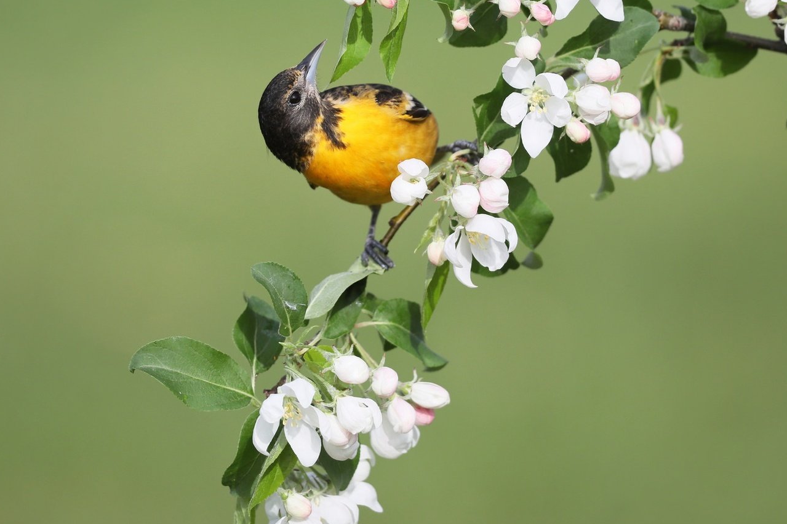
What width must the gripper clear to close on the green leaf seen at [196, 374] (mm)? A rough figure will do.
22 millimetres
